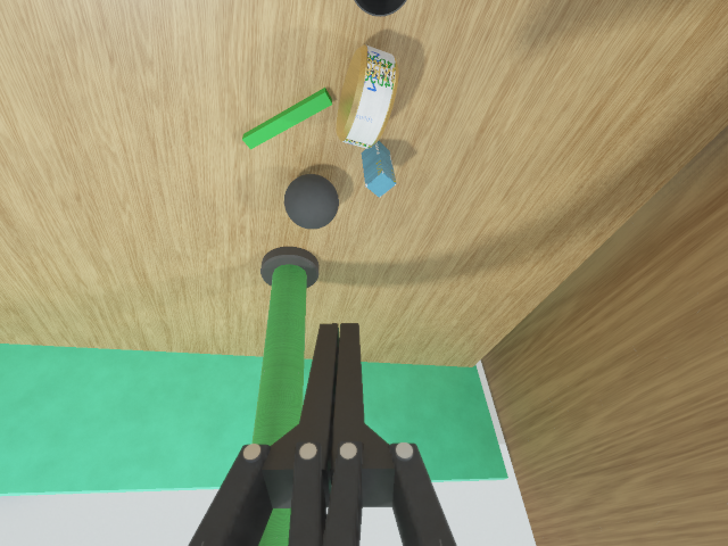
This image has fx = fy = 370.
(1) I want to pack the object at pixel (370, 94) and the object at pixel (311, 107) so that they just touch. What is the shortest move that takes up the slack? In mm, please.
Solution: ~7 millimeters.
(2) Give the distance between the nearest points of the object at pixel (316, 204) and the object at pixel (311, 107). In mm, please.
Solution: ~52 millimeters.
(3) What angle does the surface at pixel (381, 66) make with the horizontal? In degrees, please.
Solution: ~65°.
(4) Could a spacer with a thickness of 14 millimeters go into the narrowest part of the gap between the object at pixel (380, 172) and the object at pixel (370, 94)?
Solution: Yes.
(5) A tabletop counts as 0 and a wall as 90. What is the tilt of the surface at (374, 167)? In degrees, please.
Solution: ~90°.
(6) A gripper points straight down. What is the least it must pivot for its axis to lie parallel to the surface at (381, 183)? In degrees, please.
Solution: ~89°.
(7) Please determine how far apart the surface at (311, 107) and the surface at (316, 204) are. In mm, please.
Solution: ~101 millimeters.
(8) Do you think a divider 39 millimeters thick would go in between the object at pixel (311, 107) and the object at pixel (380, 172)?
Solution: Yes.
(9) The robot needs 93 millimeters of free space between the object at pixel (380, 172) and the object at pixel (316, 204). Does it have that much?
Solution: No.
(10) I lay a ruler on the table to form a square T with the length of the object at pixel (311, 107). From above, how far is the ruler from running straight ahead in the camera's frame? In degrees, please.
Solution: ~27°.
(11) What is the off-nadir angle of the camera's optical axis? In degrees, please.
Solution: ~50°.
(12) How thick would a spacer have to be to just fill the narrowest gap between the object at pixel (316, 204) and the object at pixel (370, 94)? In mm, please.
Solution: ~67 millimeters.
